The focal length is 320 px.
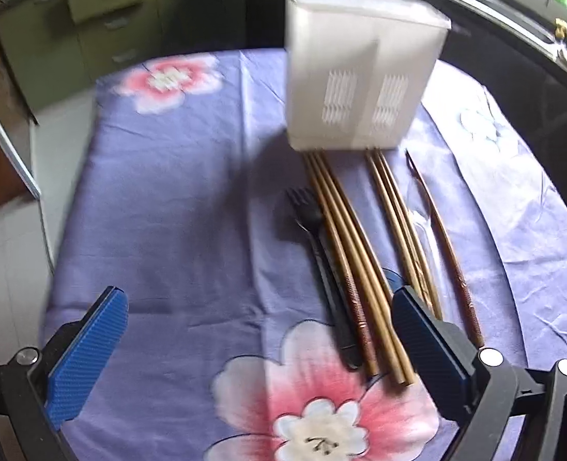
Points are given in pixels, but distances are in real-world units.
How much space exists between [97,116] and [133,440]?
15.39 inches

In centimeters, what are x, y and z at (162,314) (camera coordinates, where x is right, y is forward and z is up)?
(-9.2, 22.5, -6.6)

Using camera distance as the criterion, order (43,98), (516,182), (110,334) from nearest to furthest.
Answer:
(110,334), (516,182), (43,98)

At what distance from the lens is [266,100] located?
37.8 centimetres

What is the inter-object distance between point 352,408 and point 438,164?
10.88 inches

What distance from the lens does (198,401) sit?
0.635 feet

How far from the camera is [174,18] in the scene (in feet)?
4.702

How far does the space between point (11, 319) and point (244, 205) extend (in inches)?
46.01

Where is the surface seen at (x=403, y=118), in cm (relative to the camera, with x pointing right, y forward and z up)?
(11.9, 28.1, 10.7)

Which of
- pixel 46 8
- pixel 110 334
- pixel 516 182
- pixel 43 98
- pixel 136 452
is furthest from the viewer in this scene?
pixel 43 98

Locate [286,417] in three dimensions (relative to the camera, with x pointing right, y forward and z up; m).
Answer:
(0.004, 0.193, -0.130)

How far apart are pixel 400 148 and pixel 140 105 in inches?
13.11

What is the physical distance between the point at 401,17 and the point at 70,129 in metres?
1.757

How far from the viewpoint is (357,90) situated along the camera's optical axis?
249 millimetres

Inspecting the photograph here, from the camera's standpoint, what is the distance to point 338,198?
0.296 m

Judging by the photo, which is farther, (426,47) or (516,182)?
(516,182)

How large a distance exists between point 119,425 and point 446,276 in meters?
0.291

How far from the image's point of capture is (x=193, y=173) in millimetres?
303

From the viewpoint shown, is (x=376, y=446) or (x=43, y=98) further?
(x=43, y=98)

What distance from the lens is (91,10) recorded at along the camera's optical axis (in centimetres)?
102.9

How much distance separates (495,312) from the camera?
0.241 m

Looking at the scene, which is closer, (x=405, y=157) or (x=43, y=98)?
(x=405, y=157)

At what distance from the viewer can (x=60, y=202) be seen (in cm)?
113.3
